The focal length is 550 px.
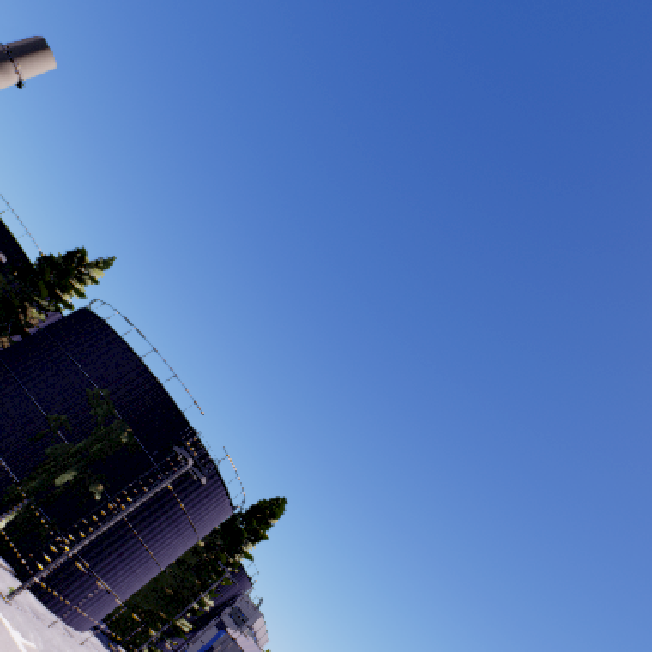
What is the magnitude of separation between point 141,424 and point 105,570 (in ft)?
29.4

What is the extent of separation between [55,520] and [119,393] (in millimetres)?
7830

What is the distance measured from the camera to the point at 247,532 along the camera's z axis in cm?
4674

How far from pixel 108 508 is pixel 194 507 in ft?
18.3

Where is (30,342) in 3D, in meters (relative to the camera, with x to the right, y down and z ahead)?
(-18.77, 1.30, 34.94)

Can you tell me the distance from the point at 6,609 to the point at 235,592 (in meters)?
32.9

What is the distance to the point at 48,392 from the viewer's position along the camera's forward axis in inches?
1231

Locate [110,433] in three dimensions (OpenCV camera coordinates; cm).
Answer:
(-1243, 634, 3092)

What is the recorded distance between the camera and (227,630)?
71786 mm

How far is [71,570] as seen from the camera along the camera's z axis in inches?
1150

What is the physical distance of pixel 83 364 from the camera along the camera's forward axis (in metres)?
32.7

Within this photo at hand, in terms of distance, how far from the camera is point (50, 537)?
28520mm

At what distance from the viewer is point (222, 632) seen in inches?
2813

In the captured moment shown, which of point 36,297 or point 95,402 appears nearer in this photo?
point 95,402

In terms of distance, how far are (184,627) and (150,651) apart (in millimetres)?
4403

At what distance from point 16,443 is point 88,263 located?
637 inches

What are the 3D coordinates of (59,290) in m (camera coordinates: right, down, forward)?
(-18.89, -2.14, 39.59)

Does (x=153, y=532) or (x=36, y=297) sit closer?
(x=153, y=532)

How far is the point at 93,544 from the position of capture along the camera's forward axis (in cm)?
2979

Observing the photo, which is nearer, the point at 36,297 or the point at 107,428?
the point at 107,428

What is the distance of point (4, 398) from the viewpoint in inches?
1213
